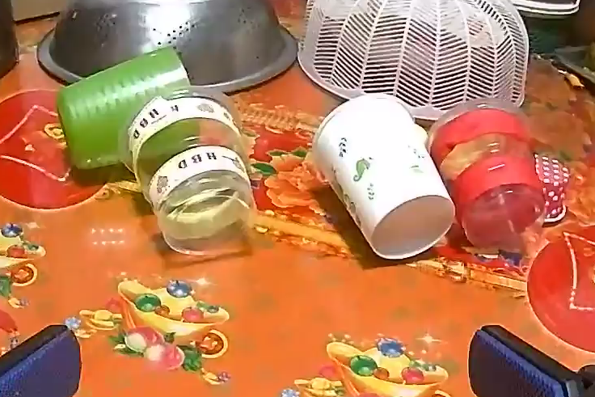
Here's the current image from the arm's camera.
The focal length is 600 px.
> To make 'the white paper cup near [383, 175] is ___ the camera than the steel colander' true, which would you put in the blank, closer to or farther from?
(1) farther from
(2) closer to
2
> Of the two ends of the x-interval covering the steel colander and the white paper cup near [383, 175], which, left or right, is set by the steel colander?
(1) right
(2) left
2
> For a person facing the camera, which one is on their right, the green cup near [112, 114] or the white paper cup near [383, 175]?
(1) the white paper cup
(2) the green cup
2
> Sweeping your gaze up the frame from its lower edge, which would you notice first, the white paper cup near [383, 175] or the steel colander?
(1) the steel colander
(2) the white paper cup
2
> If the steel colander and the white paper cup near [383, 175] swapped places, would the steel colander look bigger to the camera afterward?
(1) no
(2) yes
2
